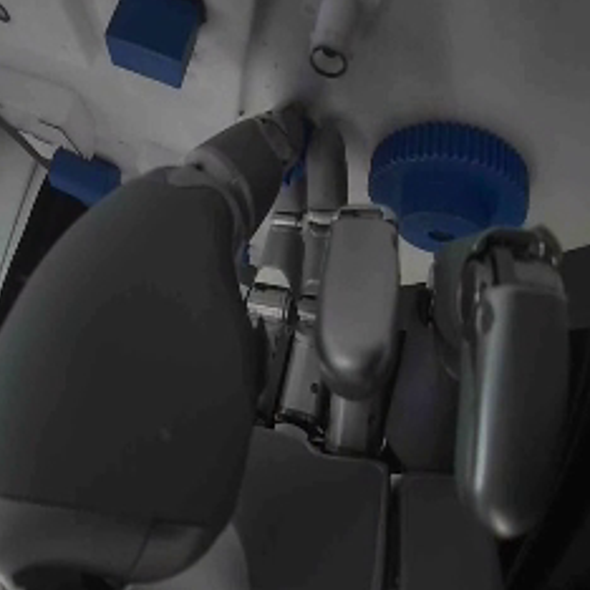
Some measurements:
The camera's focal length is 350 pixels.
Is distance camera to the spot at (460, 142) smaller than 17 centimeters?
yes
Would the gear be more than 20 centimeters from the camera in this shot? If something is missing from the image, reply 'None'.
no
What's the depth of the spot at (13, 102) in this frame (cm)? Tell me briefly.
Around 13.1 centimeters.
